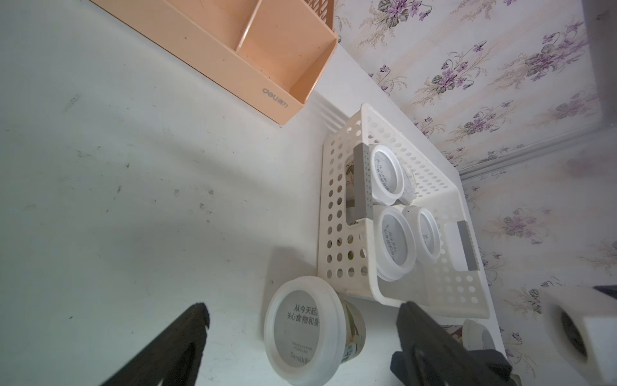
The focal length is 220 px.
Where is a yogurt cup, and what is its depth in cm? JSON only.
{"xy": [313, 326], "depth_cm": 15.3}
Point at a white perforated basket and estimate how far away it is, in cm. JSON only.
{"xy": [448, 292], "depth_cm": 36.1}
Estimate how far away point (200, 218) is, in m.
0.183
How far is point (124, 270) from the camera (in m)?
0.143
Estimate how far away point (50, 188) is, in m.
0.132
